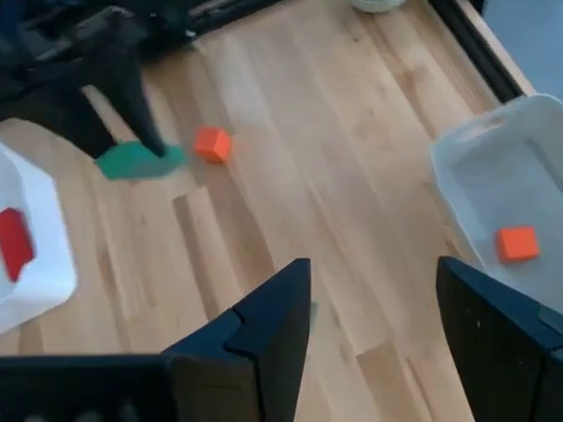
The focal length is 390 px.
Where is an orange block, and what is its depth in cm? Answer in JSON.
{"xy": [517, 242], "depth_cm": 38.6}
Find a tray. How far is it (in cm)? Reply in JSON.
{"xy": [550, 205], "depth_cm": 42.6}
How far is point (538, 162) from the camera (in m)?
0.441
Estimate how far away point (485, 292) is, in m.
0.082
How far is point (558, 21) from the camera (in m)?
1.548
